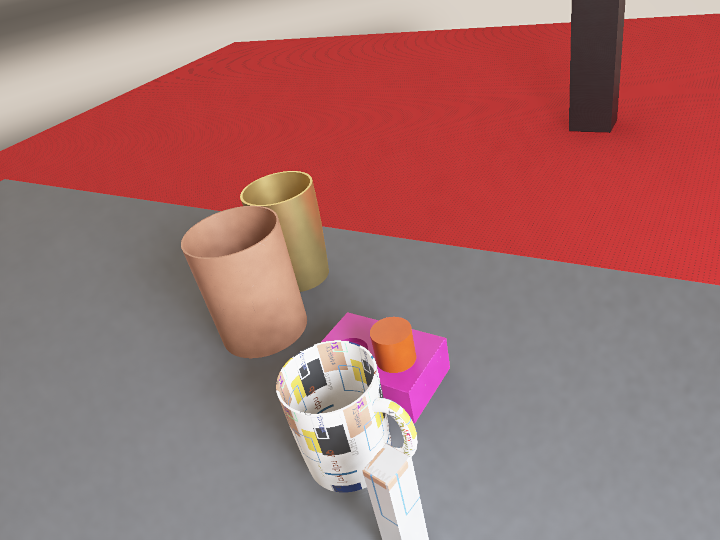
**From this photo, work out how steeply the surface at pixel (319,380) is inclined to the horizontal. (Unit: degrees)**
89 degrees

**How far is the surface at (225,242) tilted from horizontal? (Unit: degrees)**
89 degrees

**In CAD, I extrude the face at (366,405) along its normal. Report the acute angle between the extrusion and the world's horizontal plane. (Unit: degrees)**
0 degrees

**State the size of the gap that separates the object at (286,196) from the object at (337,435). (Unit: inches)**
8.1 in

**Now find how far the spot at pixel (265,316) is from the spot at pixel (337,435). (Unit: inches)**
7.8 in

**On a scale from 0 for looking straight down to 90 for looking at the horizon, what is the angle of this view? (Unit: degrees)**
56 degrees

